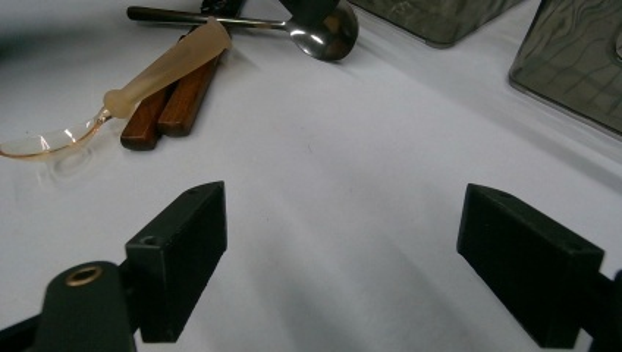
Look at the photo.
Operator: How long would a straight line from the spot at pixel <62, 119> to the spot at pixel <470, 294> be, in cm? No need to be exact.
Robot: 23 cm
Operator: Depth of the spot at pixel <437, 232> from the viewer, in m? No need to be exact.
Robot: 0.13 m
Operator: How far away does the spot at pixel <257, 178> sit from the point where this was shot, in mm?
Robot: 151 mm
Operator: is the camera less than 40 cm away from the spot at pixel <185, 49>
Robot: yes
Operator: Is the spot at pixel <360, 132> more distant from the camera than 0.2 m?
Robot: no
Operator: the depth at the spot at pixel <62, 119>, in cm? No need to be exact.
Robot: 19 cm
